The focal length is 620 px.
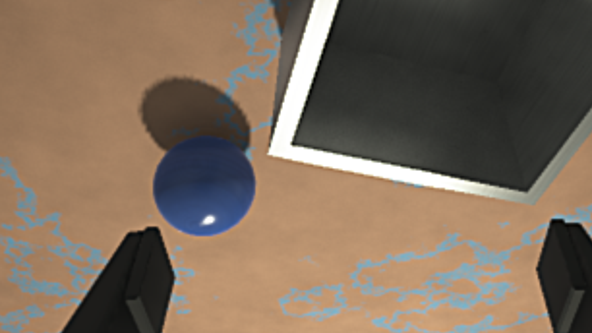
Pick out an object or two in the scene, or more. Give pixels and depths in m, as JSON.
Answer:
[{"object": "ball", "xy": [204, 186], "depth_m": 0.336}]

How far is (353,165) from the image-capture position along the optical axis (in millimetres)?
268

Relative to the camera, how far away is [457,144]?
0.287 metres

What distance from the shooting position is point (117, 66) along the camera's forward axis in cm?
34.0

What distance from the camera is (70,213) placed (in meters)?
0.435

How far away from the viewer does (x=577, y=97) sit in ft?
0.813

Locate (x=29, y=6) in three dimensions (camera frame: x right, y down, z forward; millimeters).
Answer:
(-128, -78, 316)

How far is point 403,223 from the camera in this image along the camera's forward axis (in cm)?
42.9

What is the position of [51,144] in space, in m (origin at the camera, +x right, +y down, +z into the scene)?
(-0.142, -0.014, 0.387)

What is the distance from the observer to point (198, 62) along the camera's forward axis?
0.335m

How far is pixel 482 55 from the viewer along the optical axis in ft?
1.038
